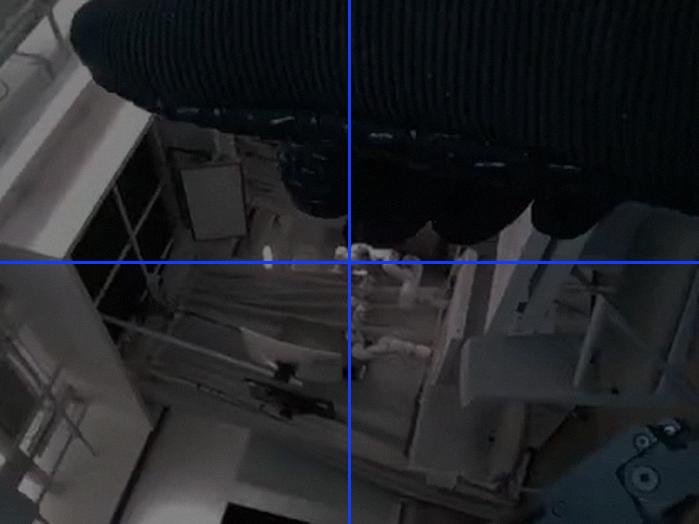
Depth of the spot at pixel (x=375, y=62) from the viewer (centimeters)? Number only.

8.9

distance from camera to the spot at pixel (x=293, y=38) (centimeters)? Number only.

9.2

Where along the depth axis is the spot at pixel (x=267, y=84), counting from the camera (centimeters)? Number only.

9.5

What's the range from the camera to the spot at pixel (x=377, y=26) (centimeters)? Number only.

8.8

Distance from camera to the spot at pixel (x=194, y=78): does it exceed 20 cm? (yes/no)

no

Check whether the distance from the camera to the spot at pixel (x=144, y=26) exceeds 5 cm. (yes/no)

yes

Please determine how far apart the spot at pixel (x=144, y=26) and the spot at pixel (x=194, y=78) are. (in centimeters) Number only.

1.0

